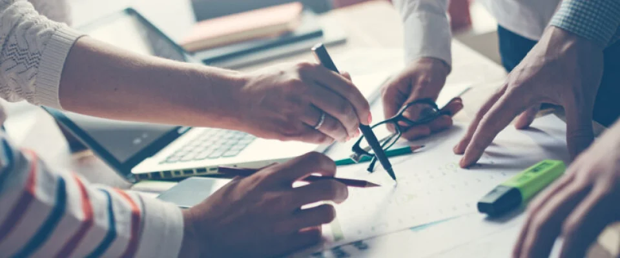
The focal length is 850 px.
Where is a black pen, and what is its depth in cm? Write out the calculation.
Position in the image: (363, 128)
Opposite edges: (317, 44), (394, 180)
Size in the image = √((394 − 317)² + (180 − 44)²) = 156 px
Actual size ≈ 14.8 cm
Distance from the camera = focal length × actual size / size in the image = 850 × 14.8 / 156 = 80.6 cm
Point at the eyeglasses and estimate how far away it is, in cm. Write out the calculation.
Position in the image: (398, 126)
Opposite edges: (351, 158), (434, 102)
Size in the image = √((434 − 351)² + (158 − 102)²) = 100 px
Actual size ≈ 10.6 cm
Distance from the camera = focal length × actual size / size in the image = 850 × 10.6 / 100 = 90.1 cm
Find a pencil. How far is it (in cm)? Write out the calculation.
Position in the image: (307, 179)
Opposite edges: (217, 169), (379, 186)
Size in the image = √((379 − 217)² + (186 − 169)²) = 163 px
Actual size ≈ 15.0 cm
Distance from the camera = focal length × actual size / size in the image = 850 × 15.0 / 163 = 78.2 cm
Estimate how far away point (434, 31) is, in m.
0.99
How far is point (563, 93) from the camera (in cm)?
76.5
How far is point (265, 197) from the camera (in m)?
0.74
